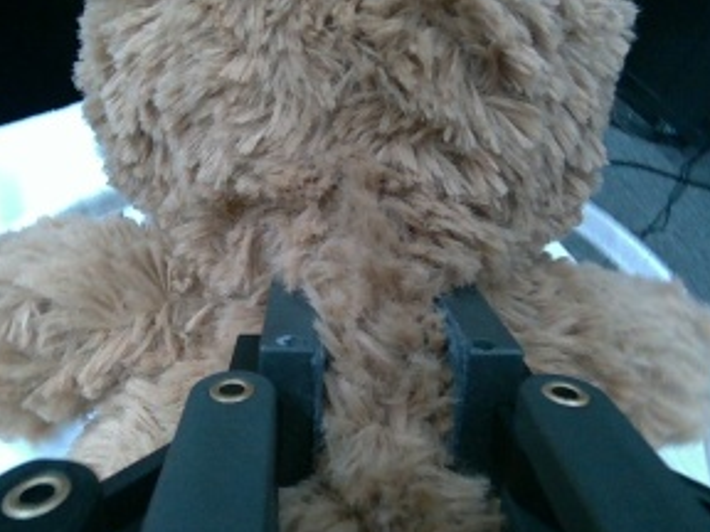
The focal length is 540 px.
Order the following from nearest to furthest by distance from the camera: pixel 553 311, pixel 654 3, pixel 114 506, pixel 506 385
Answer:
pixel 114 506
pixel 506 385
pixel 553 311
pixel 654 3

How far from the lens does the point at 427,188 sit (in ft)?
0.31

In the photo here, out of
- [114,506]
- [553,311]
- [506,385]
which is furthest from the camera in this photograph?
[553,311]

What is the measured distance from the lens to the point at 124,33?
0.310ft

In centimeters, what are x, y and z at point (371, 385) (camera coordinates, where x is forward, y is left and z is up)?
(8.9, -0.2, -2.0)

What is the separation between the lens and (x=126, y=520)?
6.4 cm

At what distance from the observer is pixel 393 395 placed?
0.291ft

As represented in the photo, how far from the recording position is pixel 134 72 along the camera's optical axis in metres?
0.10

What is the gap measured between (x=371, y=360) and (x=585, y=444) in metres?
0.04

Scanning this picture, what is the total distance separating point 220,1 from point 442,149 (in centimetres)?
4.5

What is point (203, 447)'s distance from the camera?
6.1cm

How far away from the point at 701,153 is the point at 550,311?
1705mm

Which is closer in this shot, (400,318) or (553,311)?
(400,318)

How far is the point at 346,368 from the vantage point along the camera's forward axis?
89 millimetres

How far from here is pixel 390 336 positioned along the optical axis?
3.60 inches

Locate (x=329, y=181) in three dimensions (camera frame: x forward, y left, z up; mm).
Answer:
(94, 5, 15)

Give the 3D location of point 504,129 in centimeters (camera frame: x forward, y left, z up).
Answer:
(9.6, -2.6, 2.4)

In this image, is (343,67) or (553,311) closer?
(343,67)

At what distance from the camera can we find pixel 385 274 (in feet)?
0.31

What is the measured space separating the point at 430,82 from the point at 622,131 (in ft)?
5.52

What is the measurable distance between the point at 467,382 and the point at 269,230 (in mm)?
46
